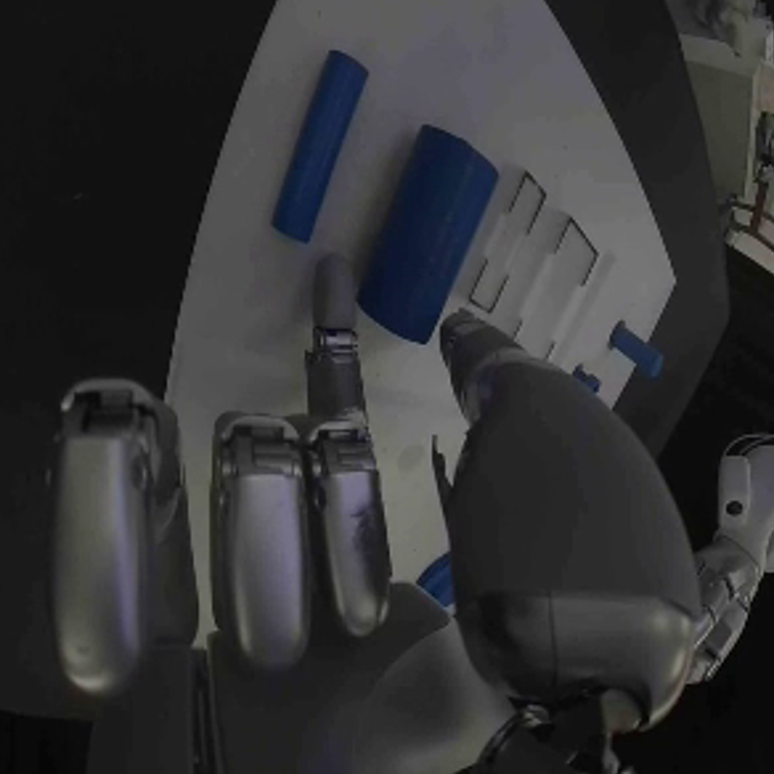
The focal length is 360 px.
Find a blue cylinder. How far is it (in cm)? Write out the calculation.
Position in the image: (443, 194)
Edge pixels: (387, 220), (467, 251)
Span in pixels = sqrt((467 - 387)^2 + (251 - 220)^2) = 86 px
True span ≈ 2.9 cm
Depth = focal length * true span / span in pixels = 360 * 2.9 / 86 = 12.1 cm
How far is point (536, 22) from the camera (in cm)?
12.2
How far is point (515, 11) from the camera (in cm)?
11.6
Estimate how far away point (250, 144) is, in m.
0.102
